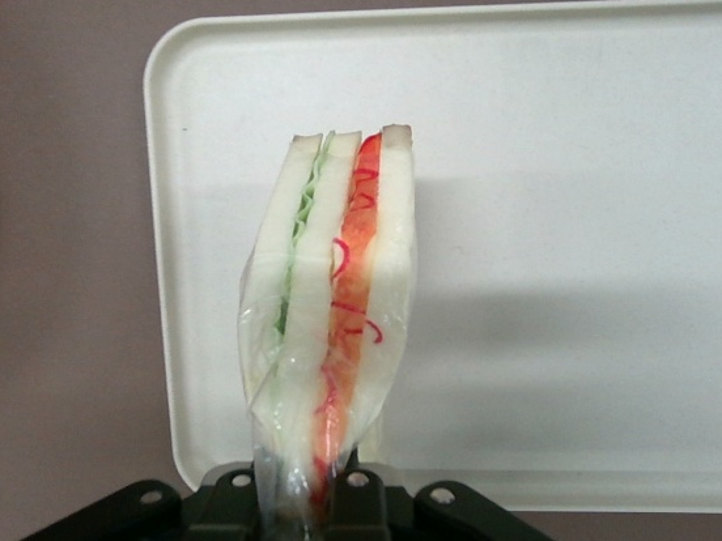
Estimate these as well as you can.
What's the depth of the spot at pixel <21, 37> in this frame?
27.0 centimetres
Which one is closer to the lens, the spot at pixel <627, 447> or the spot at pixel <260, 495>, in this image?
The spot at pixel <260, 495>
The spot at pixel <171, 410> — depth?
28.4 centimetres
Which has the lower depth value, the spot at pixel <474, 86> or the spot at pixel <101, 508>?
The spot at pixel <101, 508>
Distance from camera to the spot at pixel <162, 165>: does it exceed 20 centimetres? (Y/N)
Y
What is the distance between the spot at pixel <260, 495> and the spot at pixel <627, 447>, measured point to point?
24.9 centimetres
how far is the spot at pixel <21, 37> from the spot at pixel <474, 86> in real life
24.3 centimetres
